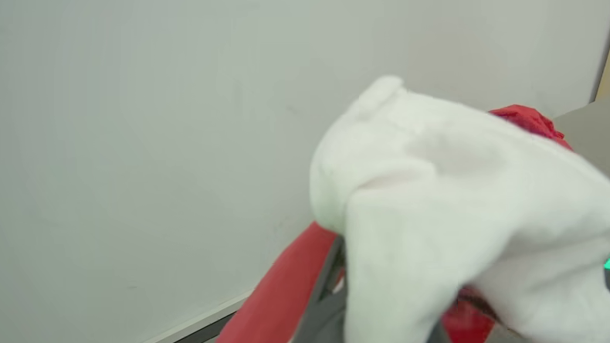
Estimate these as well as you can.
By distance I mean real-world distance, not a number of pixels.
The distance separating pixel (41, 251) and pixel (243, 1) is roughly 48.8 cm.
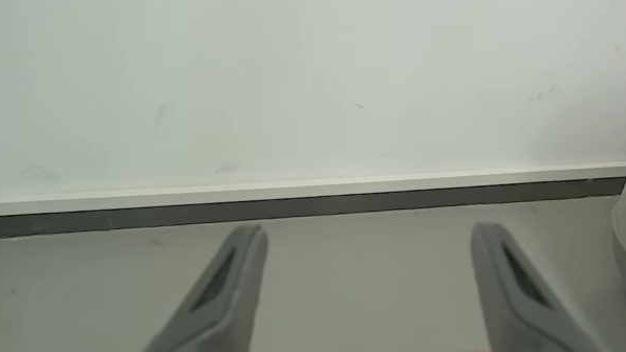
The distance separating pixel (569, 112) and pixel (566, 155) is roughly 8.7 cm.
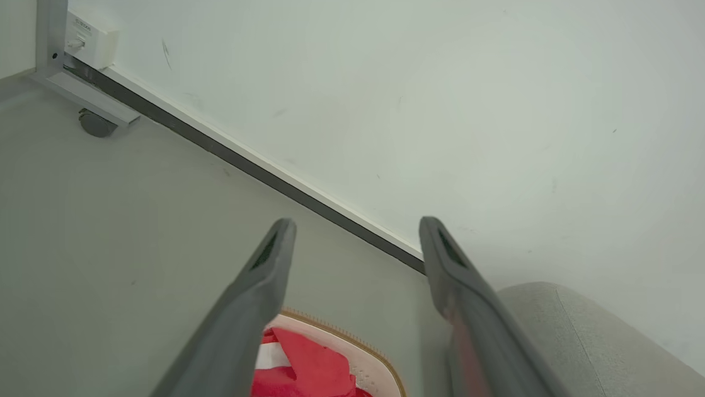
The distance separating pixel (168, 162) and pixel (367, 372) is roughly 60.6 cm.
